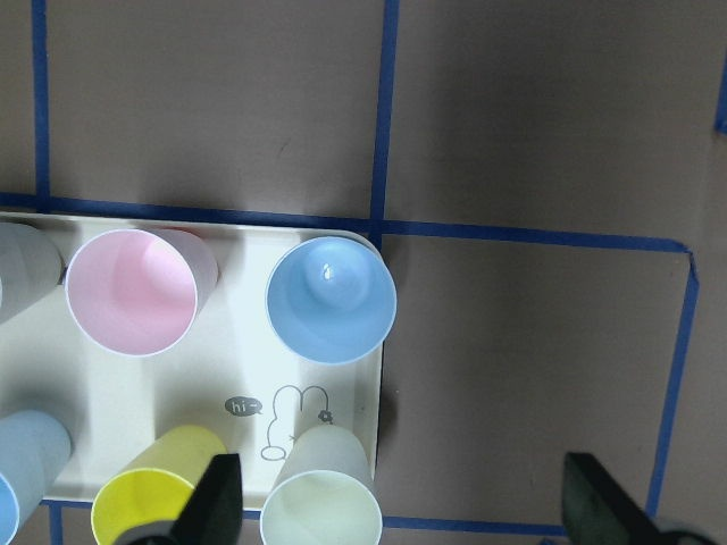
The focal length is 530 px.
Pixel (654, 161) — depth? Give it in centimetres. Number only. 38
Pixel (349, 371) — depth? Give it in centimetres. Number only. 40
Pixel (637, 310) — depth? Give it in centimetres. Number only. 40
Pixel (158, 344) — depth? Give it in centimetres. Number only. 32
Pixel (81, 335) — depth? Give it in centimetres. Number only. 40
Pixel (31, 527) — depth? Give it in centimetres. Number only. 42
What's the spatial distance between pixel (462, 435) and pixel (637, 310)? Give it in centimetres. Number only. 16
